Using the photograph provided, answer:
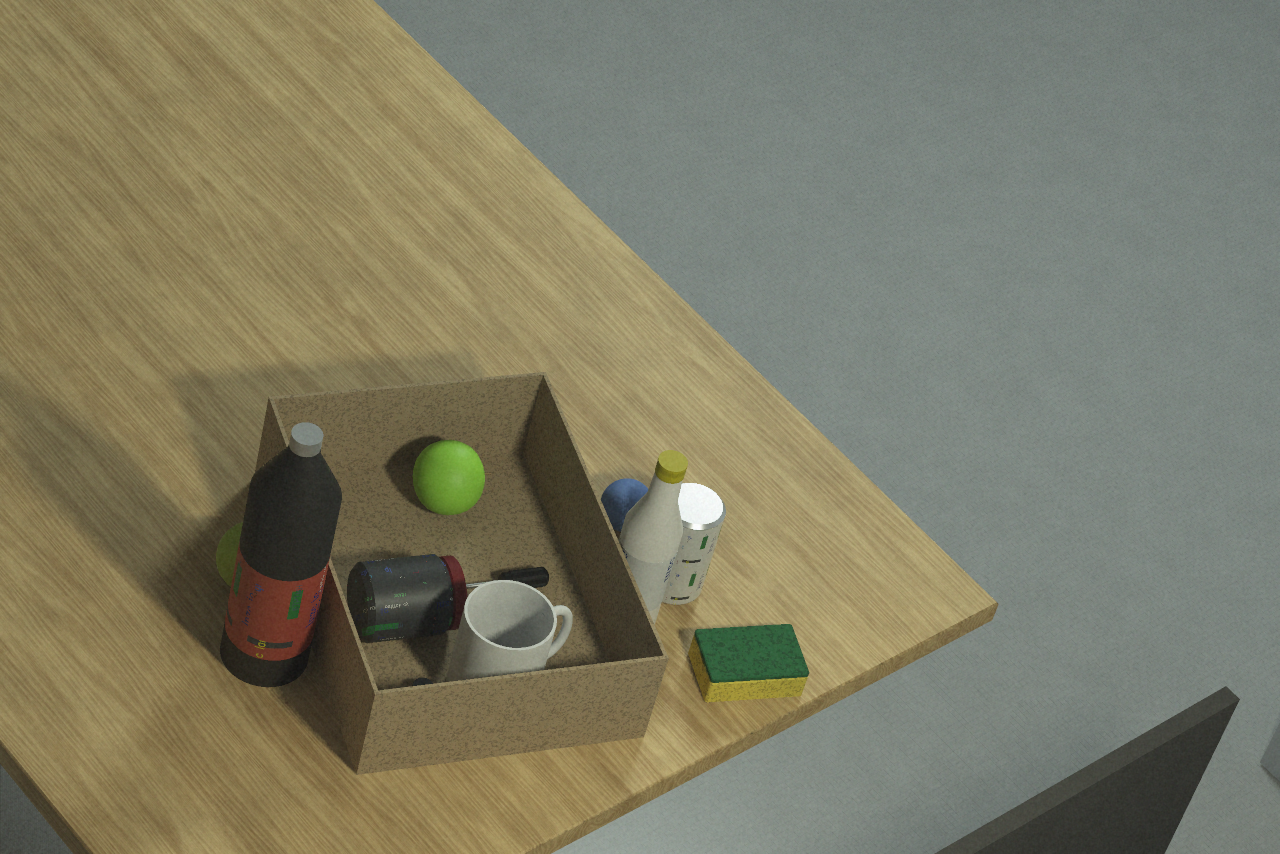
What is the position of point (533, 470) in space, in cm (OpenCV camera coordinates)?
(-11.3, 4.6, 378.1)

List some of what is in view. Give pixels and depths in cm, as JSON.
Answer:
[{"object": "bottle", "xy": [655, 530], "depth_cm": 354.8}]

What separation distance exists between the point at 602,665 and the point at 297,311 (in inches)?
26.00

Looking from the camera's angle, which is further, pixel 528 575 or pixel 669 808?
pixel 669 808

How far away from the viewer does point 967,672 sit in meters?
4.812

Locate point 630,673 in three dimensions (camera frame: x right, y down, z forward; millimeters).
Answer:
(-9, 240, 3476)

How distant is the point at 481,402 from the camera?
372.7cm

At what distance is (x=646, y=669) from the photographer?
3.479m

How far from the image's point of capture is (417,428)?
3724mm

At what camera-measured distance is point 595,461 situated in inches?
150.55

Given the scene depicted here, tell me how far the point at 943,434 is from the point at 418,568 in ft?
5.674

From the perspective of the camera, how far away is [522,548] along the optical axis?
3.706 meters

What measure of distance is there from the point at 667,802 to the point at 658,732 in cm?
98.9

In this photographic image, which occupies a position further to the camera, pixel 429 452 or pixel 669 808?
pixel 669 808

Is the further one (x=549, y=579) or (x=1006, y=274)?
(x=1006, y=274)

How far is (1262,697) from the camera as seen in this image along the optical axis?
4.892 metres

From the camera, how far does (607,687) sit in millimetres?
3480

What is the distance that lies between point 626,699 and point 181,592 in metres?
0.462
